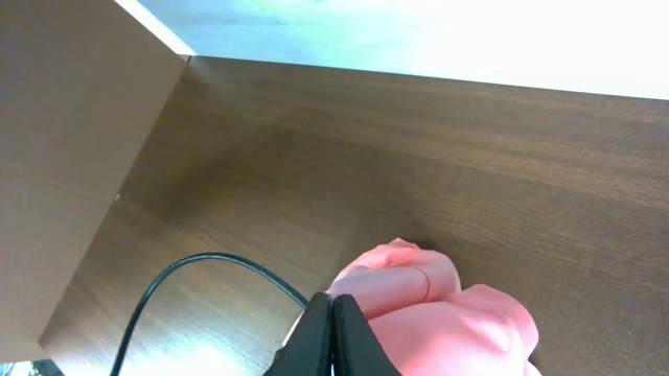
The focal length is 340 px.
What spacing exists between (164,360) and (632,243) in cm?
74.2

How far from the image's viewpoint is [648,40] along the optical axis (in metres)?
0.37

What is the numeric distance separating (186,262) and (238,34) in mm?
491

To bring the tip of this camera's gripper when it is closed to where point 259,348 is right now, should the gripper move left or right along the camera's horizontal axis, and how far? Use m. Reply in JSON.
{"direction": "left", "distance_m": 0.116}

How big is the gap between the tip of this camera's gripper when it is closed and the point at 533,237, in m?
0.44

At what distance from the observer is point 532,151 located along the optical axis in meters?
0.48

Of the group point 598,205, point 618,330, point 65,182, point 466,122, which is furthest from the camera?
point 65,182

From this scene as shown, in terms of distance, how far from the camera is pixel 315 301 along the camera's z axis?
0.09 meters

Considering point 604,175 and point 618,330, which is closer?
point 618,330

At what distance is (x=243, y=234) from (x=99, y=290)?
0.40 meters

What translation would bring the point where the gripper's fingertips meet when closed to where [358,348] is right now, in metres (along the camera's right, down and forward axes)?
(0.005, -0.005, -0.032)

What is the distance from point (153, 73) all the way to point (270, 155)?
43.4 cm

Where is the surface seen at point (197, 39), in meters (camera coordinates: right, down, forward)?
(-0.331, -0.364, 0.830)

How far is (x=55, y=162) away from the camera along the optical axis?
28.75 inches

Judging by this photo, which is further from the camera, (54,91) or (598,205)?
(54,91)

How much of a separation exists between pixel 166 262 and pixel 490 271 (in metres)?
0.61

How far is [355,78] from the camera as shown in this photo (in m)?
0.66

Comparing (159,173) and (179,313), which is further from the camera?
(159,173)

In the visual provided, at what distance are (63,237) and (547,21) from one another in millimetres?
1006

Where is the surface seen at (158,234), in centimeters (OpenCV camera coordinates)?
(-37.7, 10.4, 73.7)

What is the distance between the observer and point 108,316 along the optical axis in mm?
713

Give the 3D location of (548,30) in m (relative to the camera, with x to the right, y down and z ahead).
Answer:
(0.266, -0.192, 0.412)

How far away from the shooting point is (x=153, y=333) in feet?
2.13

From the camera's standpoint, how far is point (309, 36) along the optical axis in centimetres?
62.7

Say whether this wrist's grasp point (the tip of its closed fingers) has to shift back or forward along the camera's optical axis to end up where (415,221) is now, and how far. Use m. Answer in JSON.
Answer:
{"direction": "forward", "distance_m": 0.421}

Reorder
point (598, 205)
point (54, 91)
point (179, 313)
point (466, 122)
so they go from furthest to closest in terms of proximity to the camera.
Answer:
point (54, 91) → point (179, 313) → point (466, 122) → point (598, 205)

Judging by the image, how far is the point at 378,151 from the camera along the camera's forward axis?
0.58m
